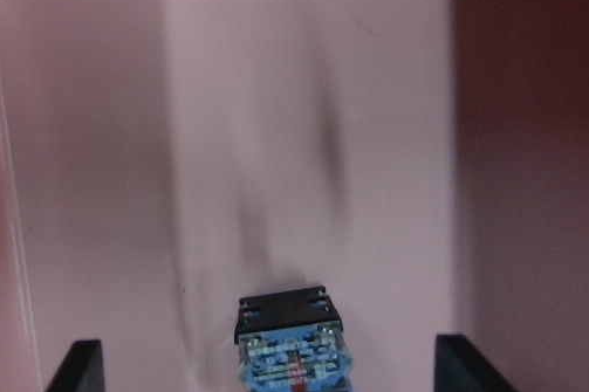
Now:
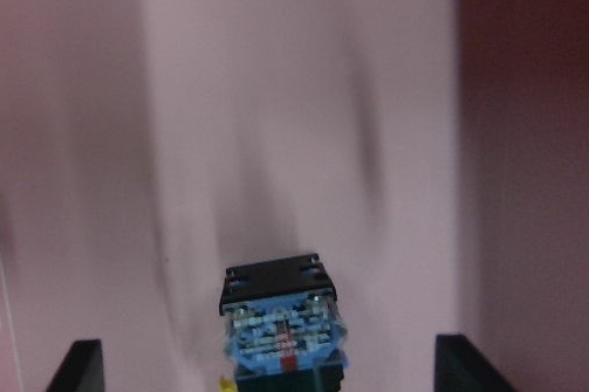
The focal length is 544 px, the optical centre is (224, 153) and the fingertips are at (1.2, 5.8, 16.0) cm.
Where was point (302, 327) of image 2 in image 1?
[311, 356]
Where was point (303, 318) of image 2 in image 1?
[313, 348]
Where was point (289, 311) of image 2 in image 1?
[300, 342]
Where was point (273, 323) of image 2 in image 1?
[285, 352]
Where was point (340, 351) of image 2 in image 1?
[346, 379]
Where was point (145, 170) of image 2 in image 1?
[165, 205]
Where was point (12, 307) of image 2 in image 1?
[34, 317]
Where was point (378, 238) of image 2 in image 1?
[381, 271]
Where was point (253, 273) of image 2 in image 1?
[265, 304]
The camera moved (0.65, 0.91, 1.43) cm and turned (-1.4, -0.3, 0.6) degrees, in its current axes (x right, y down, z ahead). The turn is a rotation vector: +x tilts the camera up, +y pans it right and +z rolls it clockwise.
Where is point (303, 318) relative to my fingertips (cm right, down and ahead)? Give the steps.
In image 1: (313, 348)
Lens distortion: small
With the camera's turn undone = (313, 348) rotated by (1.4, 0.3, -0.6) degrees = (317, 332)
Parallax in x = 317 - 303 = 14 px
Pixels from centre = 317 - 224 = 93 px
Depth = (focal length · move right - pixels from centre · move ahead) / parallax = (544 · 0.65 - 93 · 1.43) / 14 = (353.6 - 132.99) / 14 = 220.61 / 14 = 15.8 cm
Right of the camera = (x - centre x) · depth / focal length = (303 - 224) · 15.8 / 544 = 2.3 cm
Down from the camera = (y - centre y) · depth / focal length = (318 - 153) · 15.8 / 544 = 4.8 cm
From the fingertips = (right, down, depth) - fingertips = (2.3, 4.8, 15.8) - (1.2, 5.8, 16.0) = (1.1, -1.0, -0.2) cm
Between the fingers? yes
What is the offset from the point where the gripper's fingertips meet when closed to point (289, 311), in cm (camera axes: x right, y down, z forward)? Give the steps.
In image 1: (300, 342)
Lens distortion: small
With the camera's turn undone = (300, 342) rotated by (1.4, 0.3, -0.6) degrees = (304, 327)
Parallax in y = 327 - 311 = 16 px
Pixels from centre = 327 - 153 = 174 px
Depth = (focal length · move down - pixels from centre · move ahead) / parallax = (544 · 0.91 - 174 · 1.43) / 16 = (495.04 - 248.82) / 16 = 246.22 / 16 = 15.4 cm
Right of the camera = (x - centre x) · depth / focal length = (289 - 224) · 15.4 / 544 = 1.8 cm
Down from the camera = (y - centre y) · depth / focal length = (311 - 153) · 15.4 / 544 = 4.5 cm
From the fingertips = (right, down, depth) - fingertips = (1.8, 4.5, 15.4) - (1.2, 5.8, 16.0) = (0.6, -1.3, -0.6) cm
Between the fingers? maybe
